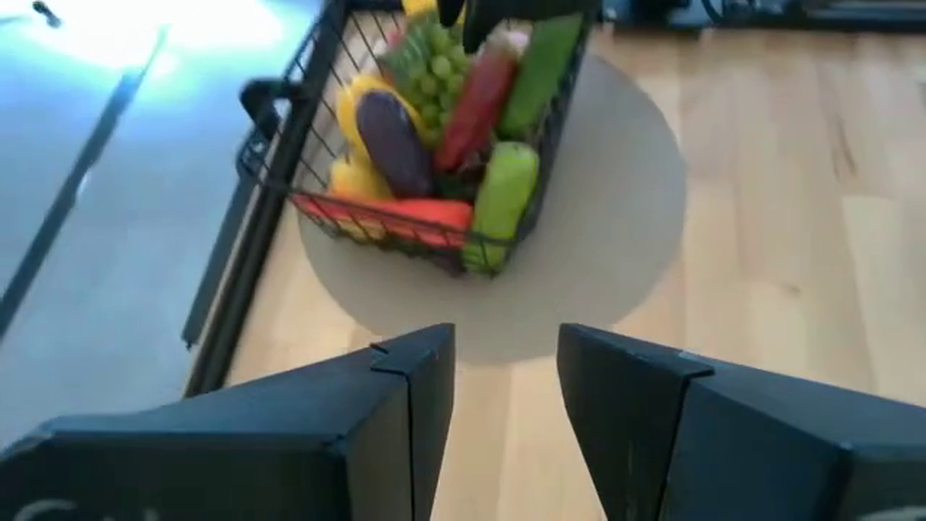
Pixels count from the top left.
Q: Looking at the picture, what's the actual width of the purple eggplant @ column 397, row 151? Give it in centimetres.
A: Around 4.0 centimetres.
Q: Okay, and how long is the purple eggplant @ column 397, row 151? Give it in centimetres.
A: Around 8.9 centimetres.
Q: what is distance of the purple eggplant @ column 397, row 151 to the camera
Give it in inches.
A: Around 14.2 inches.
